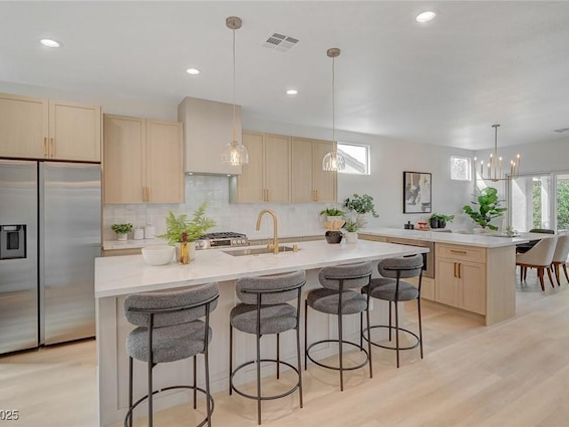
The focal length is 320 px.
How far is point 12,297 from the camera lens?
300cm

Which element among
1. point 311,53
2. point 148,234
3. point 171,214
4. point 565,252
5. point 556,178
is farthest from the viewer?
point 556,178

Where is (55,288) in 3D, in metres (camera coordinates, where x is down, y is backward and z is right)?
(0.75, -3.15, -2.28)

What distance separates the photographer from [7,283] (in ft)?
9.77

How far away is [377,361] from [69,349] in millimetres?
2966

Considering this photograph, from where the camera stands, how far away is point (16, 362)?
9.39 ft

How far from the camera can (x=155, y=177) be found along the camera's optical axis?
3.99 metres

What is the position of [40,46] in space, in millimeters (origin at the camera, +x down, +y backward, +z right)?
(-1435, -2716, -2100)

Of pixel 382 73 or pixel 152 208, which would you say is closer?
pixel 382 73

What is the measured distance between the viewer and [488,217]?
24.7ft

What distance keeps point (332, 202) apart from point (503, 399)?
3673 mm

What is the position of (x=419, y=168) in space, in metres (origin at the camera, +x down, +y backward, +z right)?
(-1.02, -7.14, 3.05)

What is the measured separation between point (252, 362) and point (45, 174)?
8.86 feet

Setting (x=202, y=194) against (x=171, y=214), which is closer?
(x=171, y=214)

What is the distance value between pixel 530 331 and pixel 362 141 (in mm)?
4042

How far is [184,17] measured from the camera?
230 centimetres

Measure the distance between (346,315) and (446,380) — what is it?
0.91 meters

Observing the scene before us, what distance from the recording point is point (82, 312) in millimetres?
3256

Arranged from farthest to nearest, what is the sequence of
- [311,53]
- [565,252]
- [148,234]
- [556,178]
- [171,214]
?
[556,178] → [565,252] → [148,234] → [311,53] → [171,214]

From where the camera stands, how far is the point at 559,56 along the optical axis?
9.71ft

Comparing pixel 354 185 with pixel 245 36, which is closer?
pixel 245 36

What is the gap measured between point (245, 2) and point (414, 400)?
9.77ft

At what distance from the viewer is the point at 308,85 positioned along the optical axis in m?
3.67
